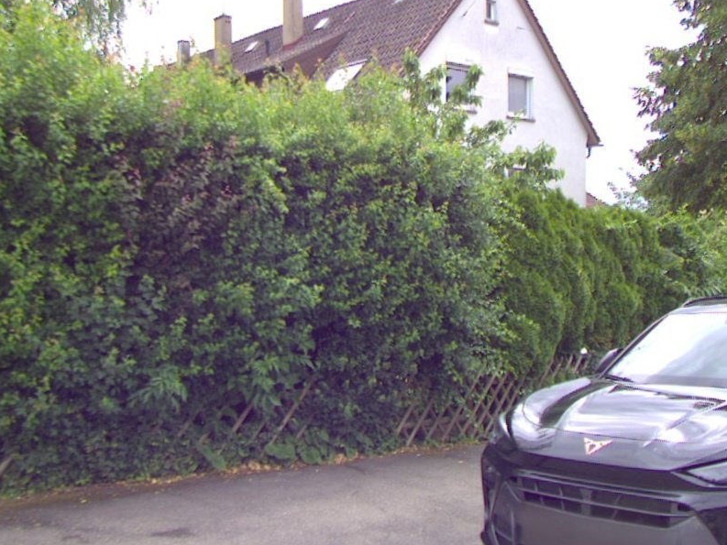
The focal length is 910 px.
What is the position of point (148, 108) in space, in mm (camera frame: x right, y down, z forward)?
(-1530, -1120, 6386)

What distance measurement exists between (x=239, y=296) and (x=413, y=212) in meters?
1.92

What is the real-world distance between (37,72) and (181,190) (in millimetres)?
1362

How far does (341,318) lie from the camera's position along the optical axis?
7925 mm

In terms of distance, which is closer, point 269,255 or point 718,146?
point 269,255

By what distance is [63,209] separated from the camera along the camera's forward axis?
603cm

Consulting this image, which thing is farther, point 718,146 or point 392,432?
point 718,146

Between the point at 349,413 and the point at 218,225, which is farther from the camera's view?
the point at 349,413

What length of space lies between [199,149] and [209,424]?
2134mm

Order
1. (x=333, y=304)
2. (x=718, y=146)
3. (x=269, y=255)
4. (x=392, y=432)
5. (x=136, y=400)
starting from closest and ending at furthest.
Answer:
1. (x=136, y=400)
2. (x=269, y=255)
3. (x=333, y=304)
4. (x=392, y=432)
5. (x=718, y=146)

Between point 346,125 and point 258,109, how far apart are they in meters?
0.94

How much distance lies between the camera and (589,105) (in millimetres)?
30130

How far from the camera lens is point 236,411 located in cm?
744

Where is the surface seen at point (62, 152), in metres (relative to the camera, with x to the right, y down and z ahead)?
(-1.95, -0.74, 5.75)

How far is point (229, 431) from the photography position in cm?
726

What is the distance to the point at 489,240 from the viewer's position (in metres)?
9.19

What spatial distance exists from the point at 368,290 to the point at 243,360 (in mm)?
1317

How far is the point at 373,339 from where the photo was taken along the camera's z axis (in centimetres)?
820

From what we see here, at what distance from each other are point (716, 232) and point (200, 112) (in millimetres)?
9898

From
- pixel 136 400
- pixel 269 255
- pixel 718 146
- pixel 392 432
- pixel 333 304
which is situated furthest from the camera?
pixel 718 146

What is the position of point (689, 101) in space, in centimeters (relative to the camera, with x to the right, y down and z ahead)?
(748, -380, 2180)

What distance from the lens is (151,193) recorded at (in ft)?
21.9

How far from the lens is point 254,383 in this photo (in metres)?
7.34
